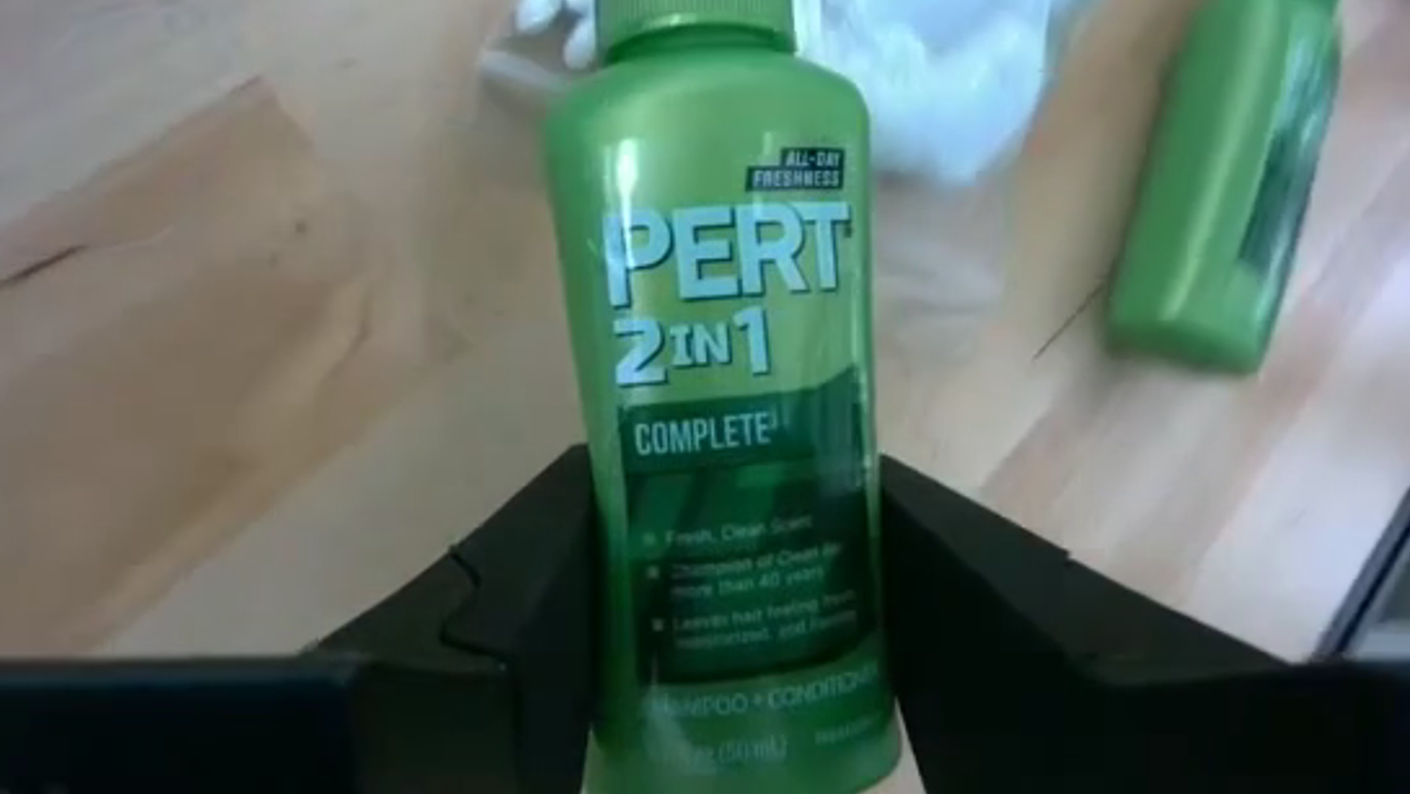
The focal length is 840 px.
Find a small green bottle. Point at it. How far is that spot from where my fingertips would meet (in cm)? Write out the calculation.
Where the fingertips would meet: at (734, 485), depth ≈ 11.0 cm
Small green bottle: at (712, 384), depth ≈ 8.1 cm
Ahead = object depth − fingertip depth = 8.1 − 11.0 = -2.9 cm
Right of the fingertips ≈ -0.5 cm
Down from the fingertips ≈ -1.5 cm
Total distance = √(ahead² + right² + down²) = √((-2.9)² + (-0.5)² + (-1.5)²) = 3.3 cm
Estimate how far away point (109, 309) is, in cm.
9.7
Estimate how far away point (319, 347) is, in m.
0.108
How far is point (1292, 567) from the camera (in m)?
0.239
